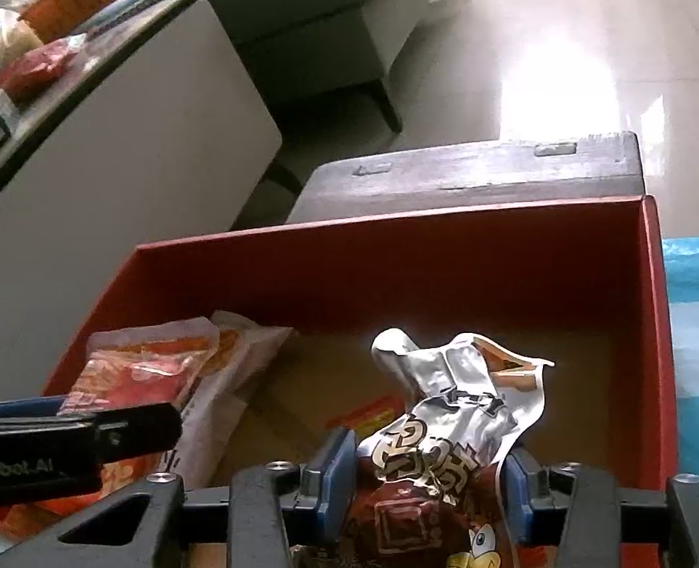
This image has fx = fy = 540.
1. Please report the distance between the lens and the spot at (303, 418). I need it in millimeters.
265
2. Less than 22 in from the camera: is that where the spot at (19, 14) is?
no
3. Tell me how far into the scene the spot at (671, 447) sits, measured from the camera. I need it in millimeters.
120
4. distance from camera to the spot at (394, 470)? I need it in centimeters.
12.0
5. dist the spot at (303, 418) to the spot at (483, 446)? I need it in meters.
0.157
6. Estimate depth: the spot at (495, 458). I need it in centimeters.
11.8
